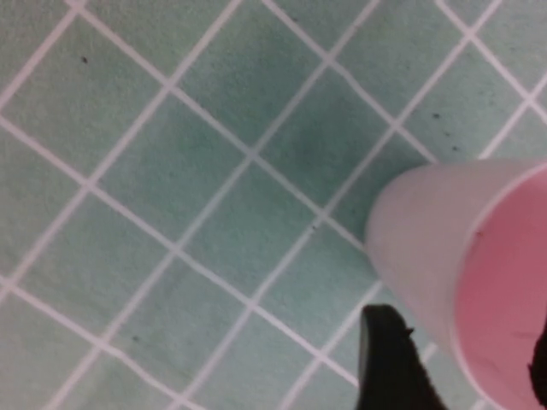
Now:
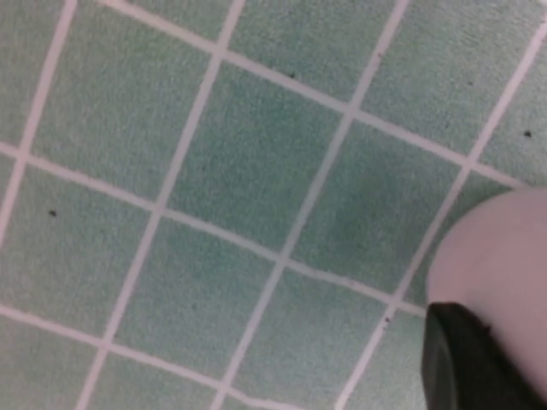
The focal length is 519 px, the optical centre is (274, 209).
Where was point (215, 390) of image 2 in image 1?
[167, 250]
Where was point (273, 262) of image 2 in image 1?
[245, 155]
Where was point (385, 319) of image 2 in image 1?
[312, 226]
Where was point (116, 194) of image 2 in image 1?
[141, 62]
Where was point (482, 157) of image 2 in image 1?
[404, 123]
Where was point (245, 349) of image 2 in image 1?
[201, 222]
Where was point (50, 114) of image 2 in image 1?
out of view
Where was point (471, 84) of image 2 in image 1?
[408, 69]
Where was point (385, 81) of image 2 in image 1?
[355, 46]
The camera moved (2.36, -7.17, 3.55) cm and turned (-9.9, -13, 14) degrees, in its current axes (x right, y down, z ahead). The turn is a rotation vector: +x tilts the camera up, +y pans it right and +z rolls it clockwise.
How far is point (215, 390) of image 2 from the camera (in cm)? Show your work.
In image 1: (167, 250)
Lens distortion: small
Corrected for the turn = (167, 250) rotated by (9.9, 13, -14) degrees = (287, 171)
Shift in y = 171 − 390 = -219 px
Pixels from centre = 171 − 209 = -38 px
Depth = (focal length × move down − pixels from centre × move ahead) ÷ shift = (519 × (-7.17) − (-38) × 3.55) ÷ (-219) = (-3721.23 − (-134.9)) ÷ (-219) = -3586.33 ÷ (-219) = 16.4 cm
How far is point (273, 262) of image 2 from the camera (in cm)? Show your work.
In image 1: (245, 155)
Lens distortion: small
Corrected for the turn = (245, 155) rotated by (9.9, 13, -14) degrees = (340, 56)
Shift in y = 56 − 262 = -206 px
Pixels from centre = 56 − 209 = -153 px
Depth = (focal length × move down − pixels from centre × move ahead) ÷ shift = (519 × (-7.17) − (-153) × 3.55) ÷ (-206) = (-3721.23 − (-543.15)) ÷ (-206) = -3178.08 ÷ (-206) = 15.4 cm
